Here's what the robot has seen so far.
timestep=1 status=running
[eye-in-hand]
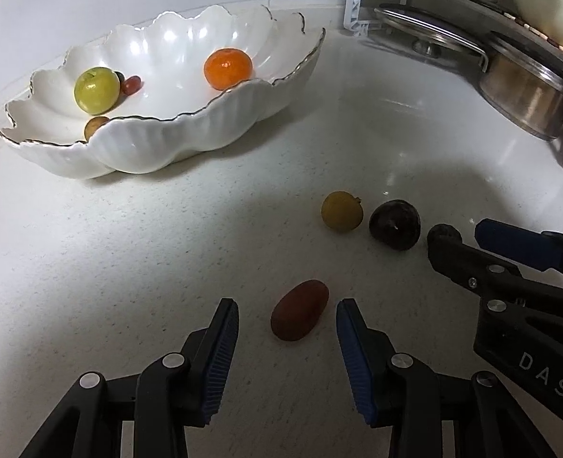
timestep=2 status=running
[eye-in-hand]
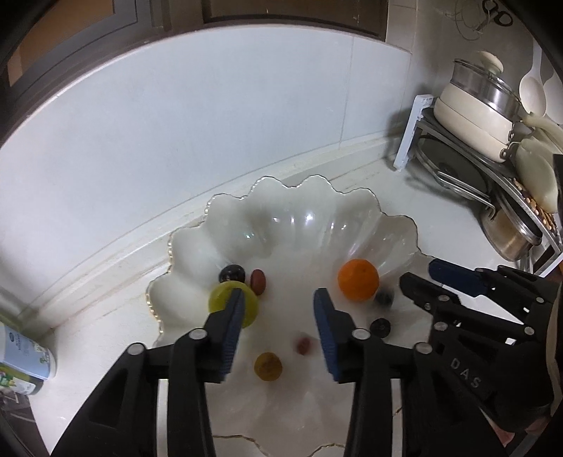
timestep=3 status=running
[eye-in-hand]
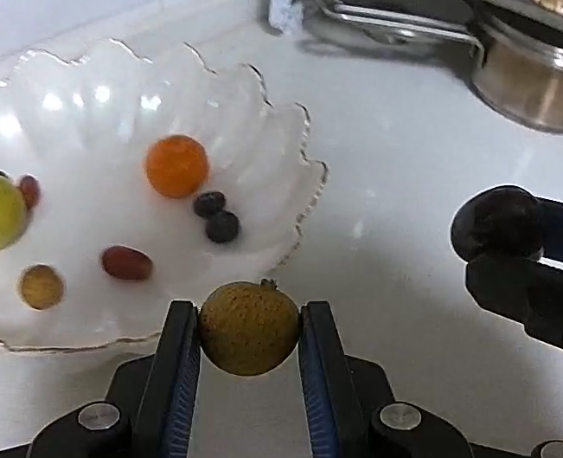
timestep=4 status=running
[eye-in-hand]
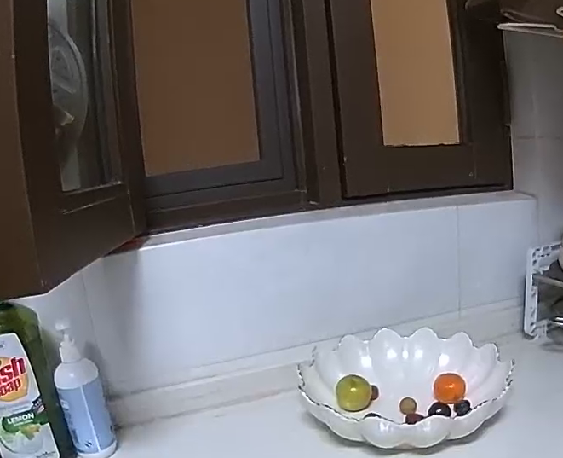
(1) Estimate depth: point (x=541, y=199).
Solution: About 35.1in.
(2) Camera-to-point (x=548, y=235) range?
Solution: About 35.7in.
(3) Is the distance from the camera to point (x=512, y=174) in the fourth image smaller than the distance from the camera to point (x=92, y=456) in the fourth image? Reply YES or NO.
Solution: NO.
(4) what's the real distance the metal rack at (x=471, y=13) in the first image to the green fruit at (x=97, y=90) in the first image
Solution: About 24.3in.
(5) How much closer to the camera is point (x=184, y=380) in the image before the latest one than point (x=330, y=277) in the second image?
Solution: 5.6in.
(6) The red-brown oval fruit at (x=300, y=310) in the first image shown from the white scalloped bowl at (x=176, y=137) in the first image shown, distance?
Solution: About 4.2in.
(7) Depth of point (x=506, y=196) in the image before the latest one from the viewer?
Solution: About 5.7in.
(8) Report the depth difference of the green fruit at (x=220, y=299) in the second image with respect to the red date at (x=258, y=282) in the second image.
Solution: About -1.8in.
